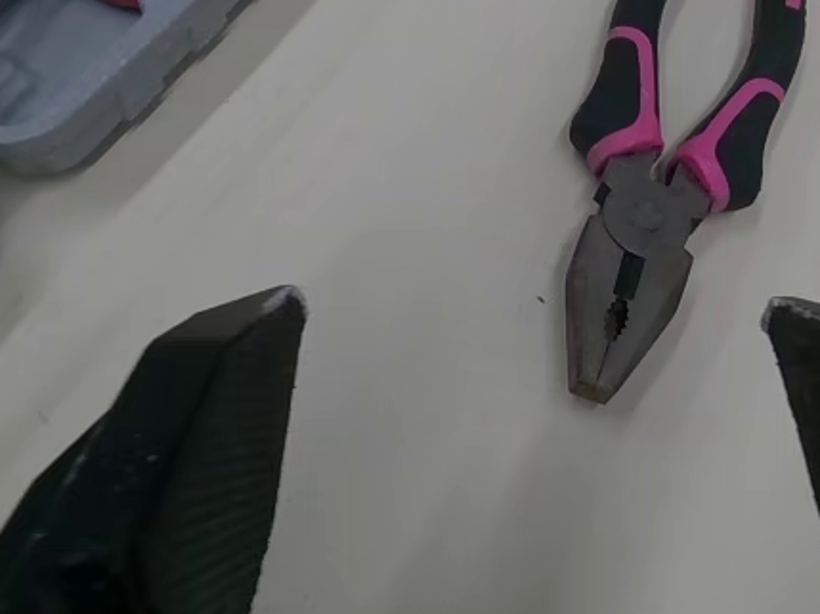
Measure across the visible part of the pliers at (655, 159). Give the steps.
Actual size ≈ 5.0 cm
Endpoints: (571, 129), (756, 195)
Apparent size = √((756 - 571)² + (195 - 129)²) = 196 px
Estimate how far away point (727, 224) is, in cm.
19.7
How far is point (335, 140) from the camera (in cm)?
19.5
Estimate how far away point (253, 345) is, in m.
0.08
